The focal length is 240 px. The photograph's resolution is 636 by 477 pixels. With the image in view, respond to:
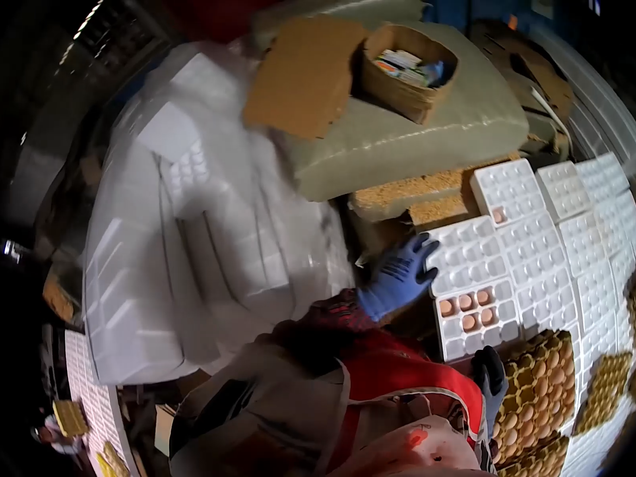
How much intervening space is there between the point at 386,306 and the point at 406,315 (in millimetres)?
916

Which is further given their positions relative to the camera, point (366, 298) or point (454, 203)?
point (454, 203)

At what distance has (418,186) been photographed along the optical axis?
70.0 centimetres

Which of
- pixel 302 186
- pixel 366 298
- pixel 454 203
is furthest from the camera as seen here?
pixel 454 203

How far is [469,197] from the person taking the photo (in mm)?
686

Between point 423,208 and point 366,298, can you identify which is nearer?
point 366,298

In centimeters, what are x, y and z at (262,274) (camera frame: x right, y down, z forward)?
(-13.1, 8.6, 55.8)

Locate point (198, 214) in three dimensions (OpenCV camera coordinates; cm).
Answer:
(-36.5, -7.5, 67.8)

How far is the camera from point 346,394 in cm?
20.8

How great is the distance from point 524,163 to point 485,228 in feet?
0.904

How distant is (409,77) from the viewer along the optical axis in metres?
0.411

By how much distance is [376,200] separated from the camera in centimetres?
72.6

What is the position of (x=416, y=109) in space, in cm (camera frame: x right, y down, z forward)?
(20.3, -26.1, 41.7)

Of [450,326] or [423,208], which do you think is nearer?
[450,326]

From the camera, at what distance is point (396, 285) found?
35.7cm

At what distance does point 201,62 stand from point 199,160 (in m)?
0.407

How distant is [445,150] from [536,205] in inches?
15.60

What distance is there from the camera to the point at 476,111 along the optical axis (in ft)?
1.467

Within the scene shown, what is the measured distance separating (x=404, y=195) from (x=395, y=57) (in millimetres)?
405

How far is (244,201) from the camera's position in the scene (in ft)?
2.023

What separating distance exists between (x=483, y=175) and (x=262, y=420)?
803mm

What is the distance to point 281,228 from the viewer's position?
0.561 metres

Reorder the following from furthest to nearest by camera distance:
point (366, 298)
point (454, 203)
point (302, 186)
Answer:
point (454, 203) → point (302, 186) → point (366, 298)
